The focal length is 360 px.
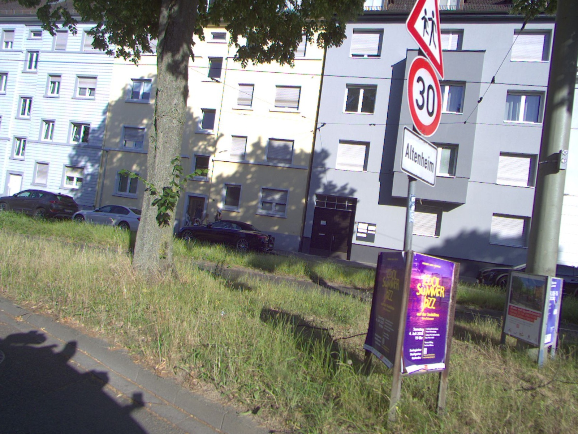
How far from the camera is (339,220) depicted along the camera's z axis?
20.4 meters

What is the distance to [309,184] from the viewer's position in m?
20.8

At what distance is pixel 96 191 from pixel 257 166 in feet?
37.4

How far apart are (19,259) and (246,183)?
50.1ft

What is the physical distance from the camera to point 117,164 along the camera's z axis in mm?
24534

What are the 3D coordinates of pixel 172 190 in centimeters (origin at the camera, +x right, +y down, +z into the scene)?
(-188, -42, 596)

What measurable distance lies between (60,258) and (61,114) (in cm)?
2373

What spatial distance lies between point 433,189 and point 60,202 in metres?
22.3

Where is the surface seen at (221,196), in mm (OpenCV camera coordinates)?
(-4116, -1222, 22303)

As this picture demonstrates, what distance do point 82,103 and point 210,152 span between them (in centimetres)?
1033

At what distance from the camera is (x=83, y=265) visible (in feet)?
20.8

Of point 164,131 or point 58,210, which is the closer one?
point 164,131

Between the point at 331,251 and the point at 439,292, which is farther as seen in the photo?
the point at 331,251

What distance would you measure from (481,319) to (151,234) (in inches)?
276

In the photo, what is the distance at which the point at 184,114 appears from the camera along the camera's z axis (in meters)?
6.11

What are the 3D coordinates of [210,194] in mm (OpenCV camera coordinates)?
(-4884, -1334, 22601)

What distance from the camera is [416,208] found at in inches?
755

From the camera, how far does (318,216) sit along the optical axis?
20682mm

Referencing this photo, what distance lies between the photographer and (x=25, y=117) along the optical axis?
1075 inches

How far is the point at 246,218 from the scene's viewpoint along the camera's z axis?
71.3ft

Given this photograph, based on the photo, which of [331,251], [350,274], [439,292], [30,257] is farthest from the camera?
[331,251]

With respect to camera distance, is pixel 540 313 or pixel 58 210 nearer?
pixel 540 313

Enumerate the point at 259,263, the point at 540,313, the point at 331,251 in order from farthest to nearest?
the point at 331,251, the point at 259,263, the point at 540,313
